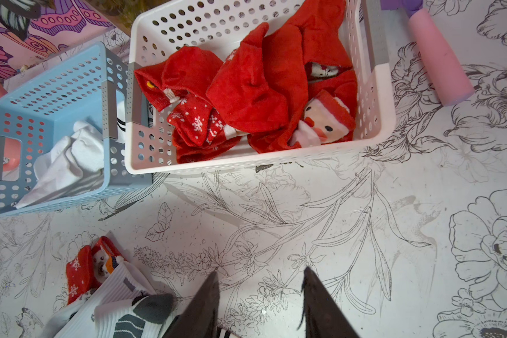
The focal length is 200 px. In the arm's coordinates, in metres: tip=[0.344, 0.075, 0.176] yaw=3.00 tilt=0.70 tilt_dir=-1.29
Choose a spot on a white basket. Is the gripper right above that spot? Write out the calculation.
White basket: pixel (212, 24)
Where the gripper would land: (303, 236)
Gap right in the image ~ -0.116 m
Gap up in the image ~ 0.274 m
Image right, in the arm's axes = (cos(yaw), sin(yaw)) = (cos(3.00), sin(3.00)) = (-0.990, 0.141)
Image up, in the arm's axes = (-sin(yaw), cos(yaw)) = (-0.141, -0.990)
Move = gap right * image right + gap up * image up = -0.116 * (-0.990, 0.141) + 0.274 * (-0.141, -0.990) = (0.076, -0.288) m
Goal = tip + move = (0.344, 0.075) + (0.076, -0.288) = (0.420, -0.213) m
Length of the move = sqrt(0.076**2 + (-0.288)**2) = 0.298 m
Lined up (within 0.02 m)? 0.298 >= 0.02, so no
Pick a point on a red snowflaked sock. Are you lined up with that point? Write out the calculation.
Red snowflaked sock: pixel (251, 107)
Where the gripper would land: (303, 236)
Gap right in the image ~ -0.040 m
Gap up in the image ~ 0.129 m
Image right, in the arm's axes = (cos(yaw), sin(yaw)) = (cos(3.00), sin(3.00)) = (-0.990, 0.141)
Image up, in the arm's axes = (-sin(yaw), cos(yaw)) = (-0.141, -0.990)
Move = gap right * image right + gap up * image up = -0.040 * (-0.990, 0.141) + 0.129 * (-0.141, -0.990) = (0.021, -0.133) m
Goal = tip + move = (0.344, 0.075) + (0.021, -0.133) = (0.365, -0.058) m
Length of the move = sqrt(0.021**2 + (-0.133)**2) = 0.135 m
Lined up (within 0.02 m)? 0.135 >= 0.02, so no
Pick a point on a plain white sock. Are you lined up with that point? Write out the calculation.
Plain white sock: pixel (127, 283)
Where the gripper would land: (303, 236)
Gap right in the image ~ -0.270 m
Gap up in the image ~ -0.077 m
Image right, in the arm's axes = (cos(yaw), sin(yaw)) = (cos(3.00), sin(3.00)) = (-0.990, 0.141)
Image up, in the arm's axes = (-sin(yaw), cos(yaw)) = (-0.141, -0.990)
Move = gap right * image right + gap up * image up = -0.270 * (-0.990, 0.141) + (-0.077) * (-0.141, -0.990) = (0.278, 0.038) m
Goal = tip + move = (0.344, 0.075) + (0.278, 0.038) = (0.622, 0.113) m
Length of the move = sqrt(0.278**2 + 0.038**2) = 0.281 m
Lined up (within 0.02 m)? 0.281 >= 0.02, so no
